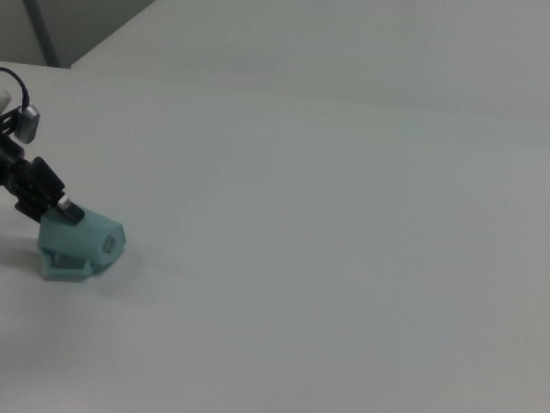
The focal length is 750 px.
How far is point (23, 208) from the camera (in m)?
1.13
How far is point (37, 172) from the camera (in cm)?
104.8
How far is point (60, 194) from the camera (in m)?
1.08
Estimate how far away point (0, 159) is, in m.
1.06
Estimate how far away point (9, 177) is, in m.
1.08
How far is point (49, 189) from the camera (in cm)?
105.6
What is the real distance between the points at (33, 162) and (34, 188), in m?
0.05
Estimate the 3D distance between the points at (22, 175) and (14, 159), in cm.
2.7
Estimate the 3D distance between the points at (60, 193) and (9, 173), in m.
0.08
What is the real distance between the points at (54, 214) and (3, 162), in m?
0.11
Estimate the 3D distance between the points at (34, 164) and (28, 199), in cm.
7.6
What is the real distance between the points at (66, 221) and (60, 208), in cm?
3.4
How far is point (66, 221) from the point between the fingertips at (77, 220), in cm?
1.9
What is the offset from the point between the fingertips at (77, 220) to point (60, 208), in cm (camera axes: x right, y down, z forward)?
-1.9, -2.0, -2.0
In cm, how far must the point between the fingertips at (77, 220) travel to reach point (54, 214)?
3.7
